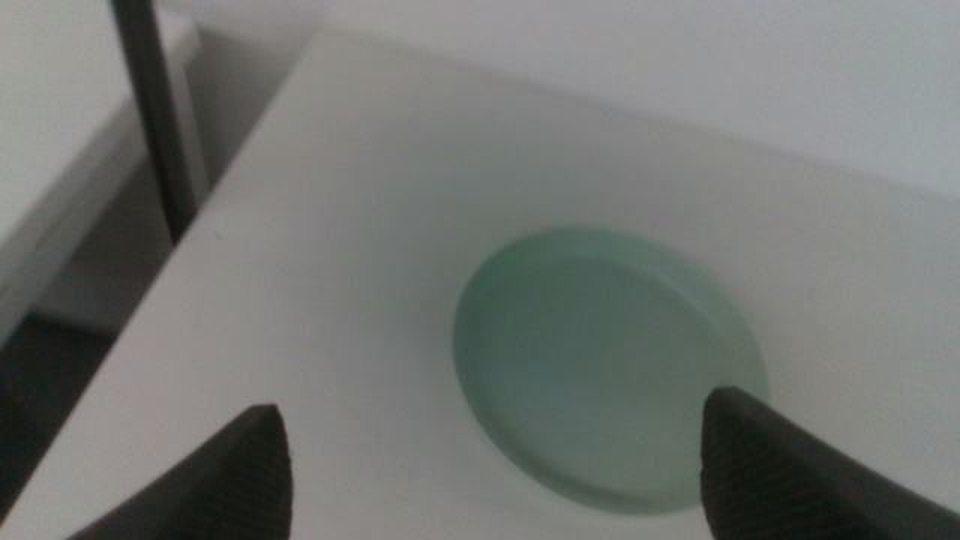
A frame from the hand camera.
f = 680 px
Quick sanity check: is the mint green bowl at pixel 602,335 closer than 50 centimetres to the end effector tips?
Yes.

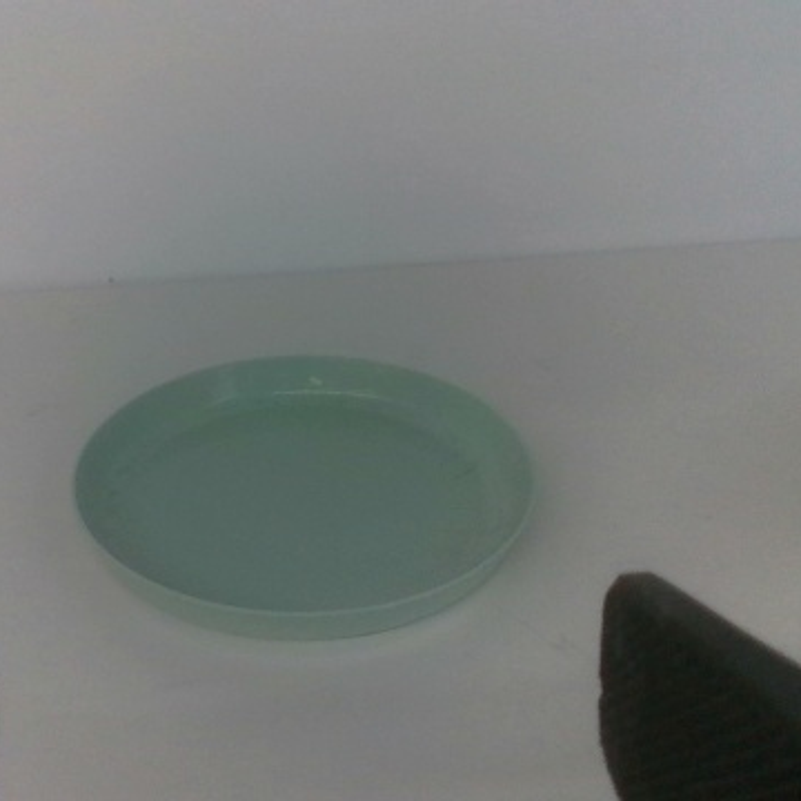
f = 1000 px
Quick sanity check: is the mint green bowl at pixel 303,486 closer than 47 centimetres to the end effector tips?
Yes.

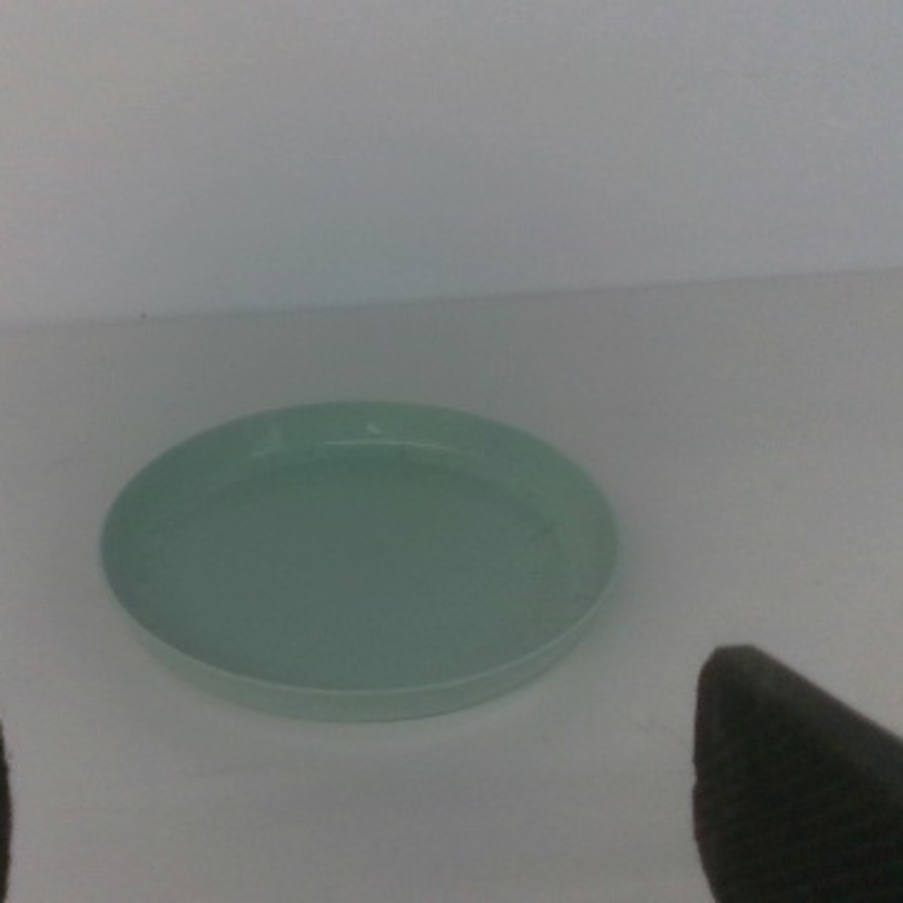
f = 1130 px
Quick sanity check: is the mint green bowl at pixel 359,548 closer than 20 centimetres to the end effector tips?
No.

